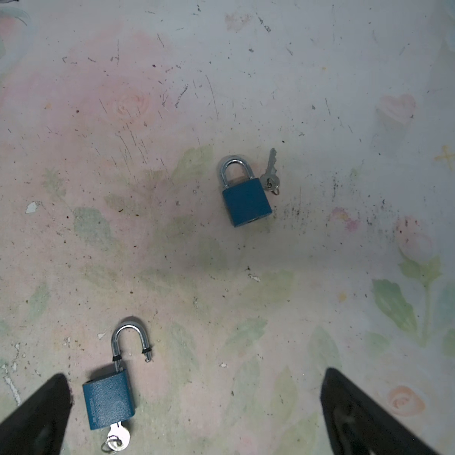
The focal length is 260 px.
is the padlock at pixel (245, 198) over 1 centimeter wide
yep
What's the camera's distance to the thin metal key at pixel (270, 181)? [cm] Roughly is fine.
26 centimeters
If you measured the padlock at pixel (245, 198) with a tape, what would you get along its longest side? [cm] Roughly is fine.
7 centimeters
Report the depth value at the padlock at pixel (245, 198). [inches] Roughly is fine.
9 inches
